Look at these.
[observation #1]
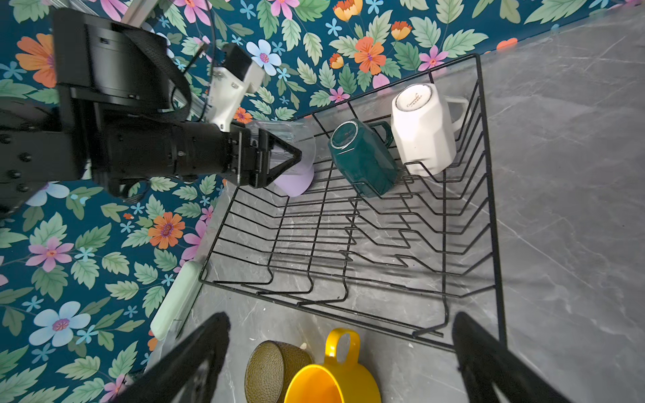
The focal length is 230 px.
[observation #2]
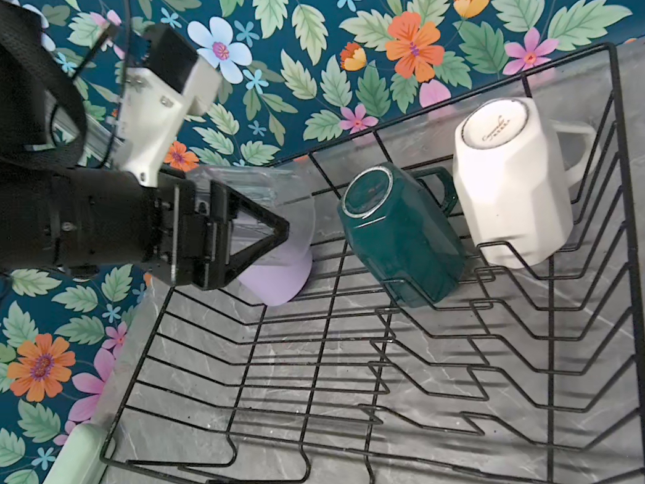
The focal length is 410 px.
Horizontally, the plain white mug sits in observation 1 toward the right.
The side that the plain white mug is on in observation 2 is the right.
